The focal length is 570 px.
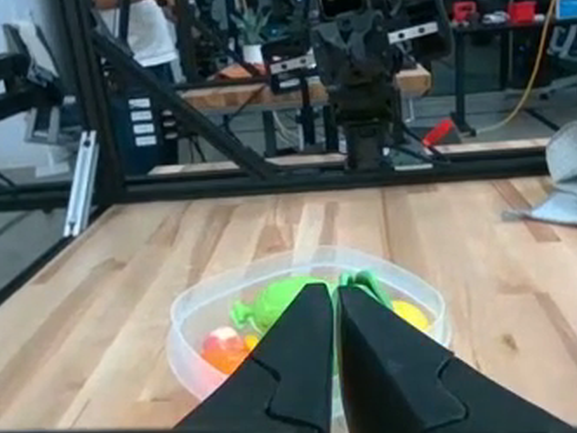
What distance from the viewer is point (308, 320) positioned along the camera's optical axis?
88 mm

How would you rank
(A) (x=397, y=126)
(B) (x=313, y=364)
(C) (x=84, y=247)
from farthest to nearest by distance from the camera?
1. (A) (x=397, y=126)
2. (C) (x=84, y=247)
3. (B) (x=313, y=364)

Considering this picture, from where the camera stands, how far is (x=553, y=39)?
3926 millimetres

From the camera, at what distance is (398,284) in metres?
0.40

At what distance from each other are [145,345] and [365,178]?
40.2 centimetres

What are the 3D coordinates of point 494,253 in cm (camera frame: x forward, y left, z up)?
(54.0, -19.8, -3.5)

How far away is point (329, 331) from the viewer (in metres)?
0.09

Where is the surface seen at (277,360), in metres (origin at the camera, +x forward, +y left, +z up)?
(0.074, 0.001, -0.019)

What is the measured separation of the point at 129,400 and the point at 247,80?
5.293ft

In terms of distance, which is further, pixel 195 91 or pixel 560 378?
pixel 195 91

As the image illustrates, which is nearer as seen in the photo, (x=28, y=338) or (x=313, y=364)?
(x=313, y=364)

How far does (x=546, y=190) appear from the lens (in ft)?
2.23

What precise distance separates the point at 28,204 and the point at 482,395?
0.86 meters

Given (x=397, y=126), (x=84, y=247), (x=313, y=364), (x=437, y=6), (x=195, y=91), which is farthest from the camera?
(x=195, y=91)

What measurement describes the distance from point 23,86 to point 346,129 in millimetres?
518

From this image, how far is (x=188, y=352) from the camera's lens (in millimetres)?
335

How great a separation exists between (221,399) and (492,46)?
449.7cm

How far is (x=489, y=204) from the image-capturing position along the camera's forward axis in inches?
25.85

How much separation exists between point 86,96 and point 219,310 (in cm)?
42.5

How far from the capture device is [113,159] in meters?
0.77

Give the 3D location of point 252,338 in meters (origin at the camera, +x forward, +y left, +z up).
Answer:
(0.390, 0.024, -0.083)

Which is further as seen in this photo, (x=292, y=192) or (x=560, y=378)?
(x=292, y=192)

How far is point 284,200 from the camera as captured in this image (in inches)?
29.40
